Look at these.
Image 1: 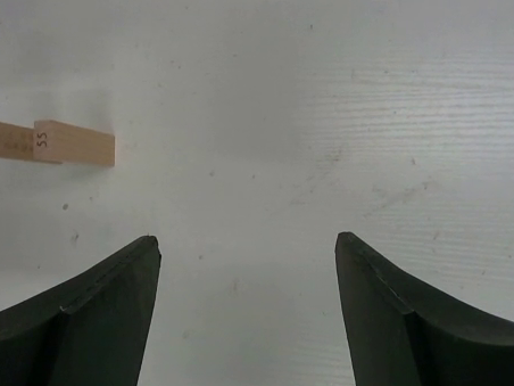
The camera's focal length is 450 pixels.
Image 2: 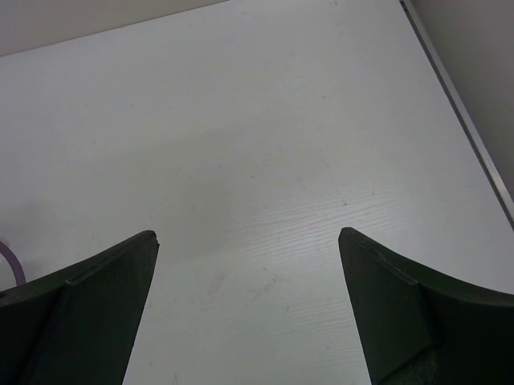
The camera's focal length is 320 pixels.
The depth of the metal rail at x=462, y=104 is 0.433 m.
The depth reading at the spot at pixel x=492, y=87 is 0.415 m.
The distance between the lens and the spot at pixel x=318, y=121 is 0.433 m.
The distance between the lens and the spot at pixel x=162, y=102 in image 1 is 0.349 m.
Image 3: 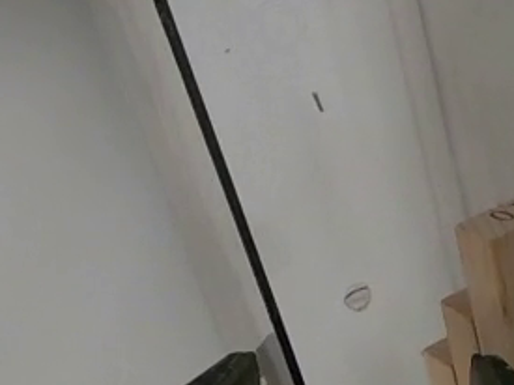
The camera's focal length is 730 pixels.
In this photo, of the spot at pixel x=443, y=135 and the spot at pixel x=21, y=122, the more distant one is the spot at pixel x=21, y=122.
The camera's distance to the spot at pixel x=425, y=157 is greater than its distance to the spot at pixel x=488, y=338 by 0.052 m.
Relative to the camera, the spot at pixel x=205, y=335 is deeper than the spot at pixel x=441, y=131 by 0.401 m.
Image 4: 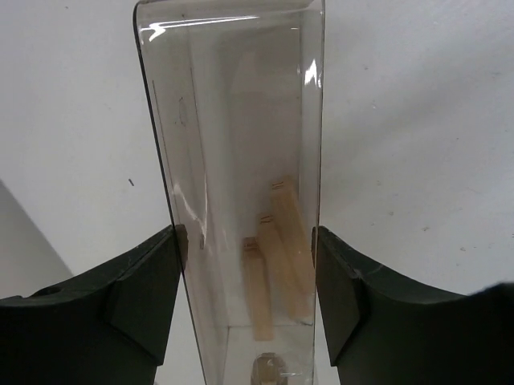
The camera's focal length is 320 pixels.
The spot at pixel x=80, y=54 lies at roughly 0.253 m from the camera.
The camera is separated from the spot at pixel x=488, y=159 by 0.144 m.
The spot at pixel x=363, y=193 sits 0.183 m from the camera.
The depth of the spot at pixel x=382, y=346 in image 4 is 0.065 m.
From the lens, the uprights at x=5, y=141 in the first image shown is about 0.312 m away.
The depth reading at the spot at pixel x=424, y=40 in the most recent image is 0.138 m.
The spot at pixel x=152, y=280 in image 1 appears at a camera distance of 0.139 m.
